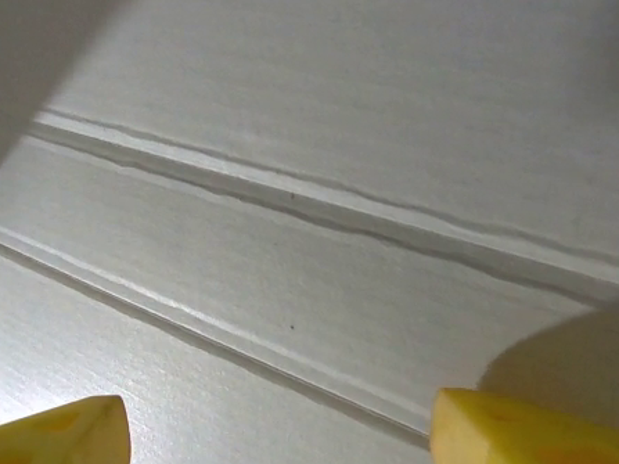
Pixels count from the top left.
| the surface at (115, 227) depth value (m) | 0.126 |
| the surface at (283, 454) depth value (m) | 0.122 |
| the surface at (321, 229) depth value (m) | 0.100 |
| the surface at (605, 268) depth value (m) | 0.080 |
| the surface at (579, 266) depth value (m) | 0.082 |
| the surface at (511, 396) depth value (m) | 0.093 |
